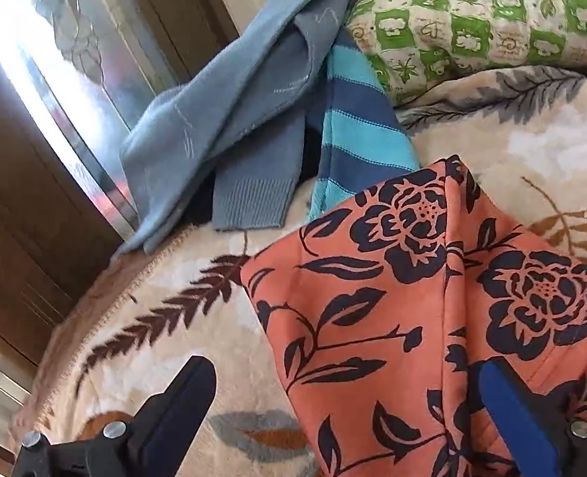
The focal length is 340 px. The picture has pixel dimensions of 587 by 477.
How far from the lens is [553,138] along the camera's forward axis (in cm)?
22.5

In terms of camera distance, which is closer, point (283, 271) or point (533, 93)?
point (283, 271)

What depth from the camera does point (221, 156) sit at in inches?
13.76

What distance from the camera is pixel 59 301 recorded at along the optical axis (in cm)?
62.7

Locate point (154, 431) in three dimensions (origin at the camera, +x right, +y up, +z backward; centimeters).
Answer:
(-3.7, -4.7, -6.8)

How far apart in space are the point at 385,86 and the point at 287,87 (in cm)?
10.0

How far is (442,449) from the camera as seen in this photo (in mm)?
89

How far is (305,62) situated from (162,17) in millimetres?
693

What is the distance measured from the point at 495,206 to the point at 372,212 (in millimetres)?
86

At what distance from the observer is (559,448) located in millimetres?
45

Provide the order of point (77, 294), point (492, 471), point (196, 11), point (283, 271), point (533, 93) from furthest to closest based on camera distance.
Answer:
point (196, 11) > point (77, 294) > point (533, 93) > point (283, 271) > point (492, 471)

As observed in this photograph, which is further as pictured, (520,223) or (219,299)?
(219,299)

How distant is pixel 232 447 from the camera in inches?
6.54

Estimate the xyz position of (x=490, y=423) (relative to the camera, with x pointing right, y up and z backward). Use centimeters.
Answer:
(7.0, -6.7, -9.2)

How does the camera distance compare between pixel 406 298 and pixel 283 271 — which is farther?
pixel 283 271

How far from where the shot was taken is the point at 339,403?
0.116 metres

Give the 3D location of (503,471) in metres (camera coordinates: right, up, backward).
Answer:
(0.073, -0.084, -0.080)

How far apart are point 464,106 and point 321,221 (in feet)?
0.738

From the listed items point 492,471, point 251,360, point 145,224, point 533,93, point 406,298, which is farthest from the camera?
point 145,224

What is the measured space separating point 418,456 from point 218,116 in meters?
0.308

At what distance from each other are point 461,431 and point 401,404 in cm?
2.6

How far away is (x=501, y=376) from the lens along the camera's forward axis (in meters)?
0.079

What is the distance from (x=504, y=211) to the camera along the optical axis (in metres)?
0.199
